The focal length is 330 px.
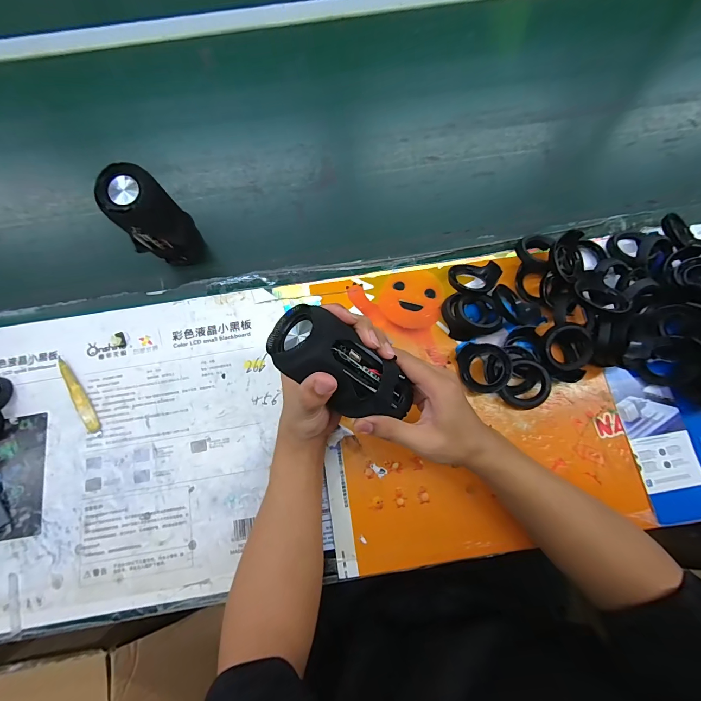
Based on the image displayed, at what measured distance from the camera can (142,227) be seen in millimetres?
377

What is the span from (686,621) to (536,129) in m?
0.651

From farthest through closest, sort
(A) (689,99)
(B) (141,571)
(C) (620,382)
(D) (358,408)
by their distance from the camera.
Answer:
1. (A) (689,99)
2. (C) (620,382)
3. (B) (141,571)
4. (D) (358,408)

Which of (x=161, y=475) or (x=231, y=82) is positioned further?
(x=231, y=82)

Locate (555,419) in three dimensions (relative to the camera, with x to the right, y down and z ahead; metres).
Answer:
(0.259, 0.088, 0.416)

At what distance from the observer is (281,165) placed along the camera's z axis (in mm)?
530

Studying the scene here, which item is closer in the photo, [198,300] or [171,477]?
[171,477]

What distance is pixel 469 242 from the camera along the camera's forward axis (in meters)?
0.479

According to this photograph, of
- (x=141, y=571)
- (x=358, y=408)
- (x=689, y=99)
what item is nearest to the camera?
(x=358, y=408)

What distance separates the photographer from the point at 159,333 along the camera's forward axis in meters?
0.452

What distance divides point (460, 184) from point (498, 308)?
225 mm

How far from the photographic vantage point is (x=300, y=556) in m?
0.333

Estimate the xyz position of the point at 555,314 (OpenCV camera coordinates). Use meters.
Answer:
(0.260, -0.045, 0.415)

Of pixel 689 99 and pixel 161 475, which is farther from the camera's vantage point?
pixel 689 99

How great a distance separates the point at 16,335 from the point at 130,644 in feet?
1.431

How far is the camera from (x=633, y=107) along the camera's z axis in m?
0.733

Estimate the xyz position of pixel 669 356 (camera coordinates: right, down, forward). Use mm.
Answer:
(400, 8, 411)

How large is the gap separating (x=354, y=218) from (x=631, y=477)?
50.3 cm

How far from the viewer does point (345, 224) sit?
506mm

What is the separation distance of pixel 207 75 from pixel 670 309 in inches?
31.97

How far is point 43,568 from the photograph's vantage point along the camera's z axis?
1.263 feet

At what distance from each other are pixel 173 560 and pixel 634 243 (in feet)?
2.387

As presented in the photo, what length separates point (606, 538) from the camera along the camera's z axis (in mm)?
316
